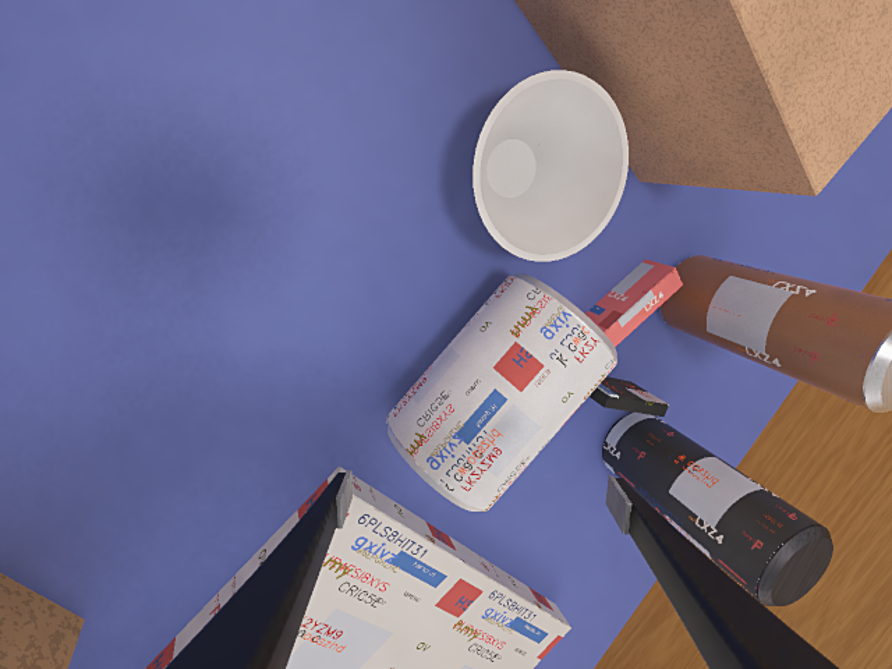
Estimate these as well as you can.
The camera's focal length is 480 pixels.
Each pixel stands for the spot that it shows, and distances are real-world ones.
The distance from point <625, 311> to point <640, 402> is 0.060 meters.
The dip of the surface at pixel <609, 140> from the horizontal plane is 65 degrees.
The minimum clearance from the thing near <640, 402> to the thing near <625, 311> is 0.022 meters.
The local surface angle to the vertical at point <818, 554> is 90 degrees.
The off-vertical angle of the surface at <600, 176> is 28 degrees.
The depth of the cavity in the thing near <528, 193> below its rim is 0.042 meters.
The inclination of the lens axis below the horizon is 60 degrees.
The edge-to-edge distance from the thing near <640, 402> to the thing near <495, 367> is 0.029 meters.
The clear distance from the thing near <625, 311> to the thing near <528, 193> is 0.069 meters.
